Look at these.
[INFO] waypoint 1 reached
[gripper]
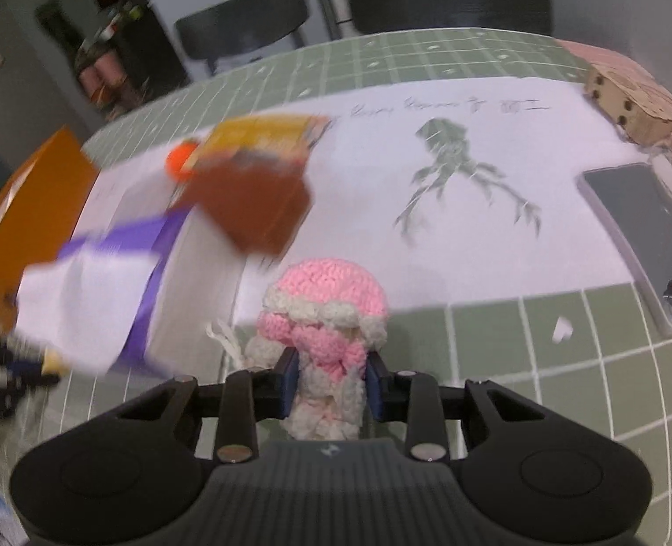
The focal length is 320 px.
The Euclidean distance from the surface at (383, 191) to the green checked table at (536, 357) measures 165 mm.
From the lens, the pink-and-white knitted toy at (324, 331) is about 136 mm away.
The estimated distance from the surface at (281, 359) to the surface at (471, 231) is 159 mm.
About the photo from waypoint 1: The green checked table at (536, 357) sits 160 mm from the camera.
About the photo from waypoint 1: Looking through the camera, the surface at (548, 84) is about 296 mm away.
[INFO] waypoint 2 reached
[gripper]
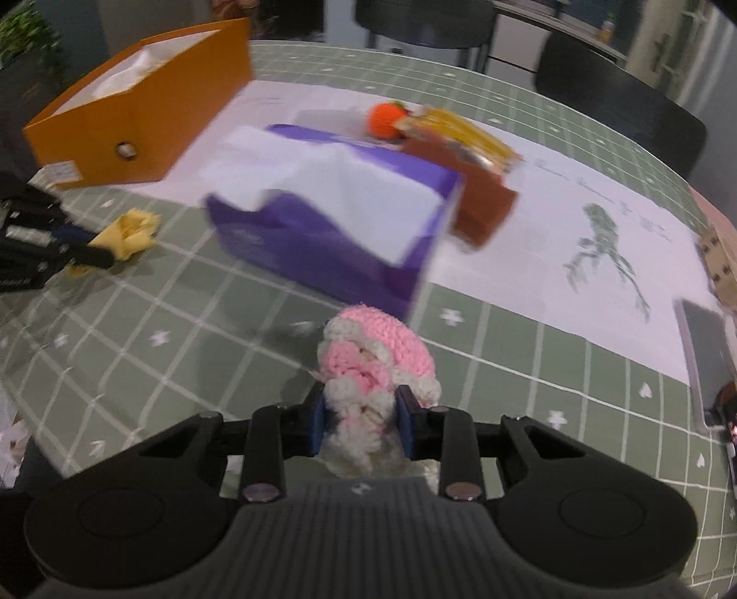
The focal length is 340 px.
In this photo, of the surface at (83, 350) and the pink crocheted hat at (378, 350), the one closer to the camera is the pink crocheted hat at (378, 350).
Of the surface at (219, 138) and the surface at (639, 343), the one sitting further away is the surface at (219, 138).
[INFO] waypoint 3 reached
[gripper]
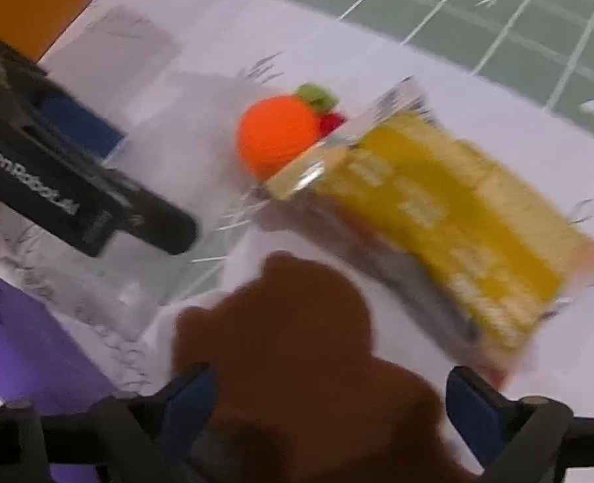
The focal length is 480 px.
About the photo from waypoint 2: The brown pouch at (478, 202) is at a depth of 262 mm.
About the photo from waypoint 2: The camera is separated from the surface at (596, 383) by 220 mm.
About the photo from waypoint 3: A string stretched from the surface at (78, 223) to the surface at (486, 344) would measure 150 mm.
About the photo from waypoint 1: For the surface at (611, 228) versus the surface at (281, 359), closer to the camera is the surface at (281, 359).
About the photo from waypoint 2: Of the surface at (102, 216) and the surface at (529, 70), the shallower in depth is the surface at (102, 216).
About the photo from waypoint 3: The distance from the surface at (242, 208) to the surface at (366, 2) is 173 mm.
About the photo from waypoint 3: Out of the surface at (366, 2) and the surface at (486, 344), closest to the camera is the surface at (486, 344).
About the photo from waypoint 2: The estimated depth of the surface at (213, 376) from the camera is 212 mm.
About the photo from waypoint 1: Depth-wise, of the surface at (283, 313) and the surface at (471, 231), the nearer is the surface at (283, 313).
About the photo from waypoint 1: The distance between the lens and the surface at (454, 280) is 198 mm.
